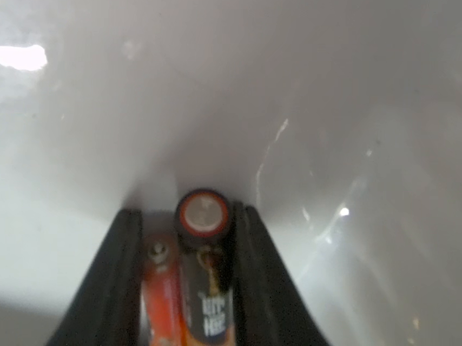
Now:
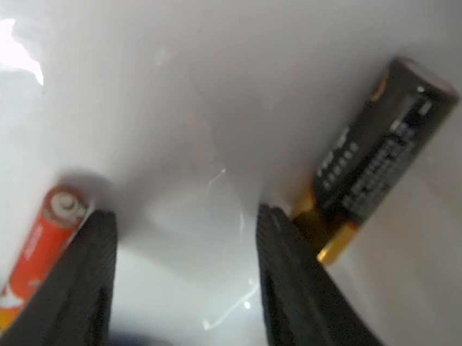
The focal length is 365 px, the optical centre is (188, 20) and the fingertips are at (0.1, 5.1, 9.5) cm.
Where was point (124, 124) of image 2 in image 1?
[125, 122]
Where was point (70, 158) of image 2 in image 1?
[83, 168]
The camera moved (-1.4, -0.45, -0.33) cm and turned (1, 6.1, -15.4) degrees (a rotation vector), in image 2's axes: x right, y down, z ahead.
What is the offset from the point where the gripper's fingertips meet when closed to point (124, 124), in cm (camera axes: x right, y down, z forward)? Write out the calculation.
Match in image 1: (125, 122)
Lens distortion: small
With the camera's turn undone = (125, 122) rotated by (-1, -6.1, 15.4) degrees = (57, 105)
Disparity in x = 57 - 124 = -67 px
Pixels from centre = 57 - 188 = -131 px
Depth = (focal length * move right - pixels from centre * move ahead) / disparity = (365 * (-1.4) - (-131) * (-0.33)) / (-67) = (-511 - 43.23) / (-67) = -554.23 / (-67) = 8.3 cm
Right of the camera: about -1.4 cm
Down from the camera: about 2.2 cm
Offset = (right, down, depth) - fingertips = (-1.4, 2.2, 8.3) - (0.1, 5.1, 9.5) = (-1.5, -2.9, -1.2) cm
Between the fingers? no
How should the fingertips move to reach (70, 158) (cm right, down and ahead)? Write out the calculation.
Match in image 1: (83, 168)
Lens distortion: small
With the camera's turn undone = (83, 168) rotated by (-1, -6.1, 15.4) degrees = (0, 142)
Disparity in x = 0 - 70 = -70 px
Pixels from centre = 0 - 188 = -188 px
Depth = (focal length * move right - pixels from centre * move ahead) / disparity = (365 * (-1.4) - (-188) * (-0.33)) / (-70) = (-511 - 62.04) / (-70) = -573.04 / (-70) = 8.2 cm
Right of the camera: about -2.7 cm
Down from the camera: about 2.9 cm
Offset = (right, down, depth) - fingertips = (-2.7, 2.9, 8.2) - (0.1, 5.1, 9.5) = (-2.8, -2.2, -1.3) cm
Between the fingers? no
